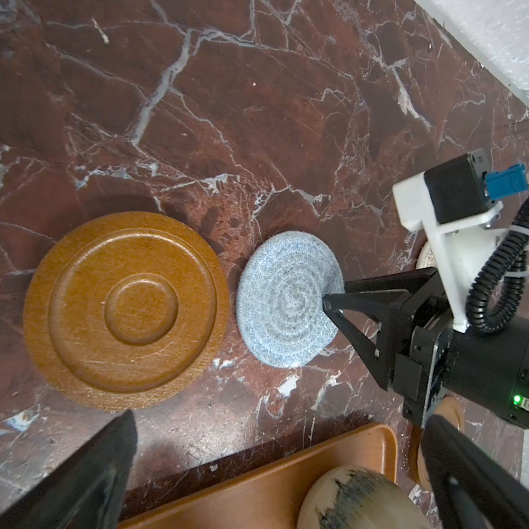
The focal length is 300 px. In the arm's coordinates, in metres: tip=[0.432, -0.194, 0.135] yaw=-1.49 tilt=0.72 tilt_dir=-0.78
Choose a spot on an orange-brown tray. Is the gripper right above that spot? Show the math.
Orange-brown tray: pixel (260, 498)
Spot straight below the gripper: (176, 346)
Offset right in the image ≈ 0.067 m
Offset up in the image ≈ -0.128 m
Image right, in the arm's axes = (cos(yaw), sin(yaw)) = (cos(-1.49), sin(-1.49)) = (0.081, -0.997)
Image up, in the arm's axes = (-sin(yaw), cos(yaw)) = (0.997, 0.081)
Move = offset right × image right + offset up × image up = 0.067 × (0.081, -0.997) + (-0.128) × (0.997, 0.081) = (-0.122, -0.077) m
Target = tip + move = (0.432, -0.194) + (-0.122, -0.077) = (0.310, -0.271) m
Distance to move = √((-0.122)² + (-0.077)²) = 0.144 m
Lined up (within 0.02 m)? 0.144 ≥ 0.02, so no
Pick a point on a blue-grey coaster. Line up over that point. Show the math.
Blue-grey coaster: pixel (292, 270)
Spot straight below the gripper: (176, 346)
Offset right in the image ≈ 0.093 m
Offset up in the image ≈ 0.042 m
Image right, in the arm's axes = (cos(yaw), sin(yaw)) = (cos(-1.49), sin(-1.49)) = (0.081, -0.997)
Image up, in the arm's axes = (-sin(yaw), cos(yaw)) = (0.997, 0.081)
Move = offset right × image right + offset up × image up = 0.093 × (0.081, -0.997) + 0.042 × (0.997, 0.081) = (0.049, -0.089) m
Target = tip + move = (0.432, -0.194) + (0.049, -0.089) = (0.481, -0.283) m
Distance to move = √(0.049² + (-0.089)²) = 0.102 m
Lined up before moving (within 0.02 m)? 0.102 ≥ 0.02, so no
